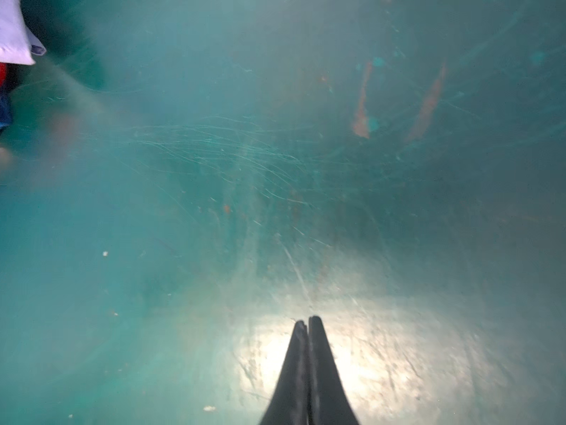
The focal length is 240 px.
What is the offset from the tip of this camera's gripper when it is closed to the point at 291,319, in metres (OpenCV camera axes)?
(0.001, 0.034, 0.095)

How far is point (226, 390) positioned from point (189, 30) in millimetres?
324

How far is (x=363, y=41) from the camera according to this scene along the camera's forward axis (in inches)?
6.90

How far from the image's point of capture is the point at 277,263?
0.199 m

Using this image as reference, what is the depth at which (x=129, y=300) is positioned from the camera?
263 millimetres

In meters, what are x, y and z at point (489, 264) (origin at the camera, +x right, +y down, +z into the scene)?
(0.130, 0.030, 0.141)

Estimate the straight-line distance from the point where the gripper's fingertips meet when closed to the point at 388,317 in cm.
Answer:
9.7

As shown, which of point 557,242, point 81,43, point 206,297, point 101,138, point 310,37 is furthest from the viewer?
point 81,43

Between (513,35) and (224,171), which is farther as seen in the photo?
(224,171)

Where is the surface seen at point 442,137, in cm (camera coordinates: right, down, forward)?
(11.0, -4.9, 15.2)

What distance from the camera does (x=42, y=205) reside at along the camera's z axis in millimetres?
332

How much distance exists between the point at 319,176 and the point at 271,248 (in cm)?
6.8

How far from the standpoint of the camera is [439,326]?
151mm

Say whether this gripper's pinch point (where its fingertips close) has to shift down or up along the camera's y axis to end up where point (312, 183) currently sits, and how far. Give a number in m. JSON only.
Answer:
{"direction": "up", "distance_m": 0.066}

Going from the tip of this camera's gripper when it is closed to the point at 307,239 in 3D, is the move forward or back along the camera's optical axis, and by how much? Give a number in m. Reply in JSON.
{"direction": "forward", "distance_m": 0.092}

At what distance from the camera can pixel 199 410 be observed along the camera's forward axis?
0.734ft

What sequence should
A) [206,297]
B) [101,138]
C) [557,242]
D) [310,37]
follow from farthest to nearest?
[101,138] > [206,297] > [310,37] > [557,242]

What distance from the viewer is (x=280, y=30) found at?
0.672 feet

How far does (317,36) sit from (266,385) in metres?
0.270

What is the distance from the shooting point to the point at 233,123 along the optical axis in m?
0.221

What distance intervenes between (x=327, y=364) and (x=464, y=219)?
0.134m

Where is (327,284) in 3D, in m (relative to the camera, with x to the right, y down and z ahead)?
(0.035, 0.051, 0.181)

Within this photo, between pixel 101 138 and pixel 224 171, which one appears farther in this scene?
pixel 101 138

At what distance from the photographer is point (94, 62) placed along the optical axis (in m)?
0.307

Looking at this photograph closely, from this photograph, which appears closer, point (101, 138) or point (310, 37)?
point (310, 37)

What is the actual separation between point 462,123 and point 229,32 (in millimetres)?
219

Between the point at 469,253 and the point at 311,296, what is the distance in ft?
0.365
